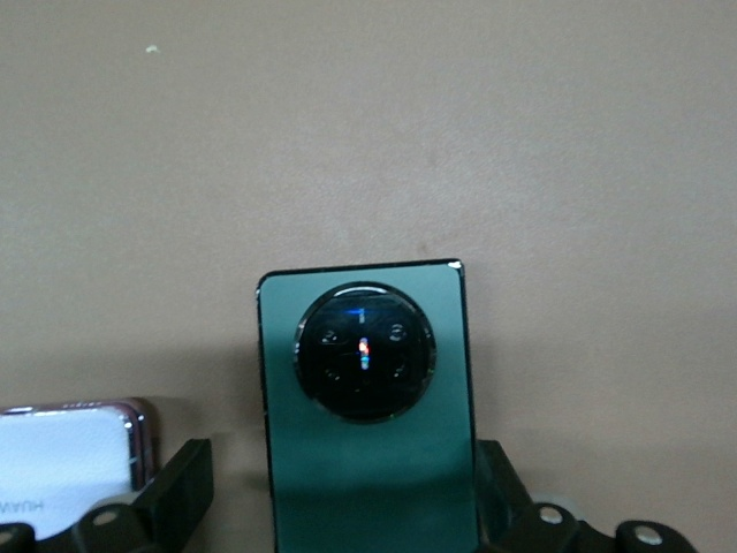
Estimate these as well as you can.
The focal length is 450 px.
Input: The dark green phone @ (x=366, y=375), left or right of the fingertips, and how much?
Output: Right 0.3 inches.
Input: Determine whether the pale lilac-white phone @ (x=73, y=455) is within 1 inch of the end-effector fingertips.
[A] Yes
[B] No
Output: B
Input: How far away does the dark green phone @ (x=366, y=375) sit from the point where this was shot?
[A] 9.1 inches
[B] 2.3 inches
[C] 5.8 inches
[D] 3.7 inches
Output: C
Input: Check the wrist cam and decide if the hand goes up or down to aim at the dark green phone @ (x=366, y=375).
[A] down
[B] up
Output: B
